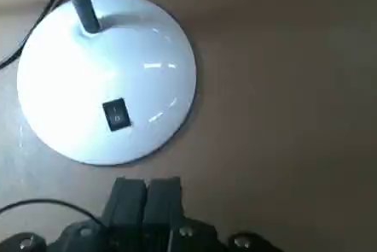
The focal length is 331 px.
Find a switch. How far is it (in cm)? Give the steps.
Location: (117, 115)
Opposite edges: (112, 101), (121, 128)
Apparent size = √((121 − 112)² + (128 − 101)²) = 28 px
Physical size ≈ 2.2 cm
Distance from the camera = focal length × physical size / apparent size = 331 × 2.2 / 28 = 26.0 cm
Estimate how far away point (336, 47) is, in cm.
27.8
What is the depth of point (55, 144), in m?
0.246
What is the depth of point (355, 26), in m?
0.283
